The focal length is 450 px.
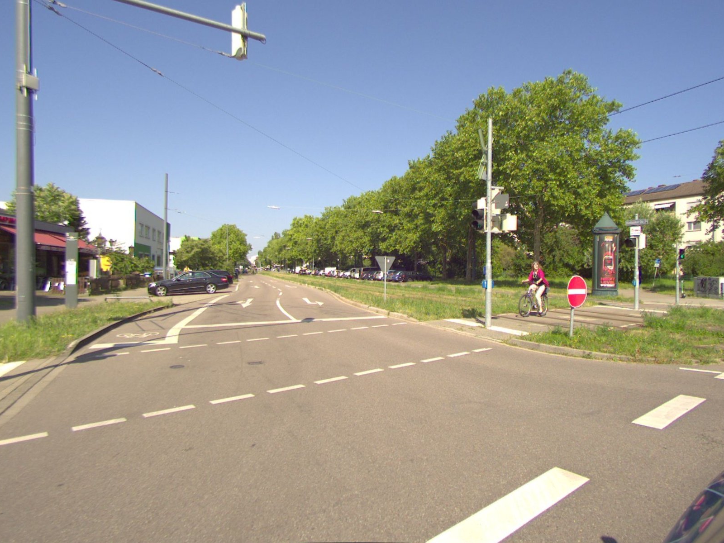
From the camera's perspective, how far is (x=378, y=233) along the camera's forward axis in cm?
6834

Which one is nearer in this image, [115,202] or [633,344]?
[633,344]

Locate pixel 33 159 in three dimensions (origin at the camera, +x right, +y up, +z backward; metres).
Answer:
(-7.15, 2.34, -9.69)

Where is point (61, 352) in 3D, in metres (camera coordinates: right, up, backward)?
(-5.26, -1.36, -7.82)

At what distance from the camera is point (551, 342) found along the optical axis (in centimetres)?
829

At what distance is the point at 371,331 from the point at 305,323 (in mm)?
2190

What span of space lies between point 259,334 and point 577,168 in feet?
98.1

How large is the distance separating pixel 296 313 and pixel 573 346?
8.89 metres

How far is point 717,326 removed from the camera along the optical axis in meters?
12.3

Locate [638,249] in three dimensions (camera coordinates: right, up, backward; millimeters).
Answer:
(29261, 2225, -47786)

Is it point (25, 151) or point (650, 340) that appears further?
point (25, 151)

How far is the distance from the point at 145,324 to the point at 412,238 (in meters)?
44.7

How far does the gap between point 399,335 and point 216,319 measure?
621 centimetres

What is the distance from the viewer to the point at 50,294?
23675 millimetres

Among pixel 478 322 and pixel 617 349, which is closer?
pixel 617 349

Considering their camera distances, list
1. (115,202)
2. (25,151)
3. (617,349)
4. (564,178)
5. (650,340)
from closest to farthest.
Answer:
(617,349)
(650,340)
(25,151)
(564,178)
(115,202)

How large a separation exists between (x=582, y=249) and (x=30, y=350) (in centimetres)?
6434

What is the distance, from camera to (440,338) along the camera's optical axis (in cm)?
941

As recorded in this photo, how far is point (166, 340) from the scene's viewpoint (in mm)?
9310

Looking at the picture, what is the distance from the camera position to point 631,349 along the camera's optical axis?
782 cm

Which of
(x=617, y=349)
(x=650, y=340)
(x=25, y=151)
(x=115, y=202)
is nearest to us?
(x=617, y=349)

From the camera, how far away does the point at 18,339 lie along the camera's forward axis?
8011 millimetres

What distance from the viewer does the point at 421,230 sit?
54.8 meters
